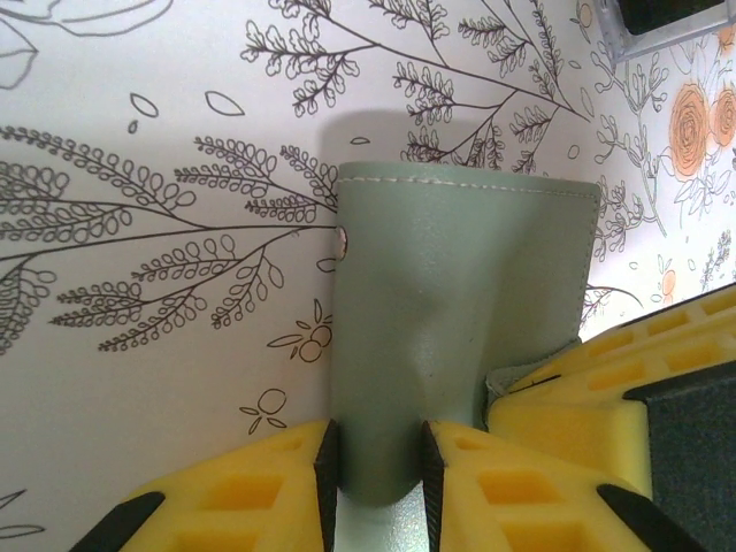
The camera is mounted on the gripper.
Prompt: Estimate how far from the lens pixel (322,533) is. Report lengths in cm. A rough figure will do.
Response: 8 centimeters

Prompt: Estimate how far from the lens pixel (441,154) is. Report lengths in cm. A rough figure will do.
Response: 11 centimeters

Prompt: Estimate how far from the lens pixel (161,261) is. Report lengths in cm. A rough figure will do.
Response: 8 centimeters

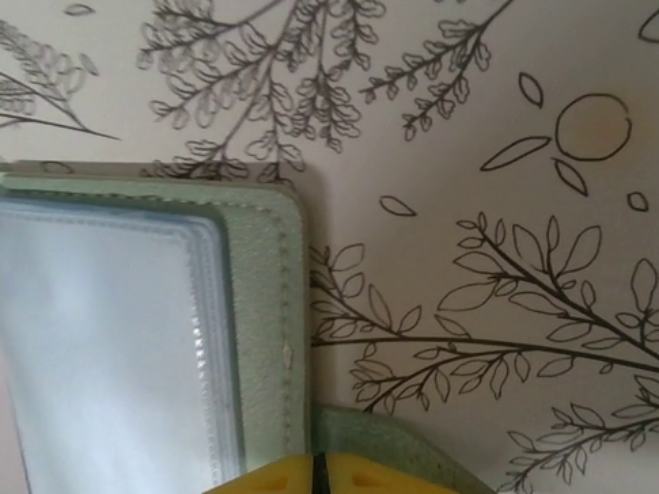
Prompt: Estimate how far from the lens pixel (499,411) is. Report lengths in cm. A rough figure will do.
Response: 9 centimeters

Prompt: Estimate how far from the lens pixel (582,367) is. Report lengths in cm. A rough figure will do.
Response: 8 centimeters

Prompt: Estimate how far from the lens pixel (252,103) is. Report lengths in cm. A rough figure will do.
Response: 8 centimeters

